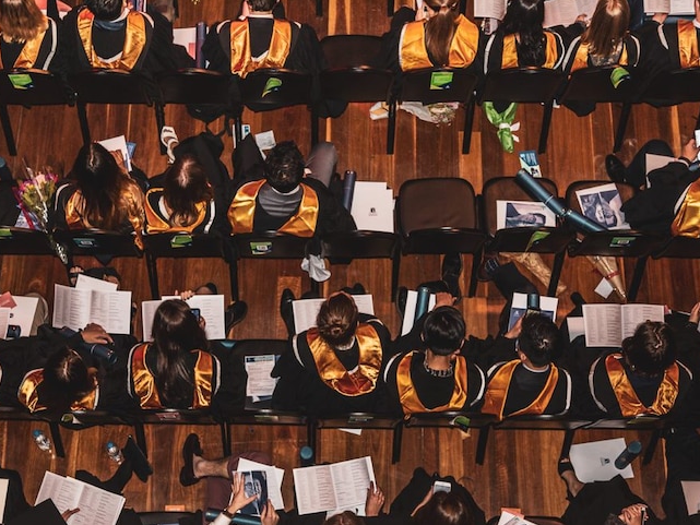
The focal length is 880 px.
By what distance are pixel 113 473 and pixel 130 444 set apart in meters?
0.24

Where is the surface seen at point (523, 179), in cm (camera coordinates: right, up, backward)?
(114, 55, -588)

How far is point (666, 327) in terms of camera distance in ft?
15.5

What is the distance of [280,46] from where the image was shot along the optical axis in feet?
19.0

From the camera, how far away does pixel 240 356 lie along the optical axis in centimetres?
535

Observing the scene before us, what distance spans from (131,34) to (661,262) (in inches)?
153

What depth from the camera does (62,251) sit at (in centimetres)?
556

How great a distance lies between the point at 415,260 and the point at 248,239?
1373 millimetres

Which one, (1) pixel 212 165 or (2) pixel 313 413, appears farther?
(1) pixel 212 165

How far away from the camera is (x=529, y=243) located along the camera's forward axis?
5523 millimetres

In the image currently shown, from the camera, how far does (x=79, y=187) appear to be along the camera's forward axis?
17.4 ft

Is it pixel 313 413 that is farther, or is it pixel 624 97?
pixel 624 97

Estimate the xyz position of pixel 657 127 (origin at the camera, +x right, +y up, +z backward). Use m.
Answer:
(2.25, 0.99, -6.60)

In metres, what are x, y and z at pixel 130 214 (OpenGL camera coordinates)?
(-1.36, 0.30, -5.41)

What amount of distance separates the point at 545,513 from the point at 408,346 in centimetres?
141

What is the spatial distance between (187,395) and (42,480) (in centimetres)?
137

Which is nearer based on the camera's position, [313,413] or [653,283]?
[313,413]

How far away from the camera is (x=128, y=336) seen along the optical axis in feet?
18.0

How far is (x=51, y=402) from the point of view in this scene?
4.74 m

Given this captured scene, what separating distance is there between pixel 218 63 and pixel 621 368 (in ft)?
10.5

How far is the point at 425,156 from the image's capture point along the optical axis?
6461mm
